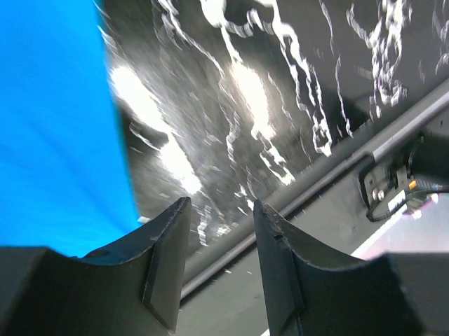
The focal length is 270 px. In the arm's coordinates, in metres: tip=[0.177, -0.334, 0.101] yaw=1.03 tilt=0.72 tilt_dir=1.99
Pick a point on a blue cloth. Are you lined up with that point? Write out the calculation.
Blue cloth: at (67, 202)
Where the gripper would land if lowered vertically: (173, 164)
Offset right in the picture ≈ -0.080 m
Offset up in the picture ≈ -0.020 m
Picture right, in the arm's axes = (cos(yaw), sin(yaw)) = (cos(1.03), sin(1.03)) = (0.515, 0.857)
Picture up, in the arm's axes = (-sin(yaw), cos(yaw)) = (-0.857, 0.515)
Move = offset right × picture right + offset up × picture up = -0.080 × (0.515, 0.857) + (-0.020) × (-0.857, 0.515) = (-0.024, -0.079) m
Target = tip + move = (0.177, -0.334) + (-0.024, -0.079) = (0.153, -0.413) m
Distance to move = √((-0.024)² + (-0.079)²) = 0.083 m
Lined up (within 0.02 m)? 0.083 ≥ 0.02, so no
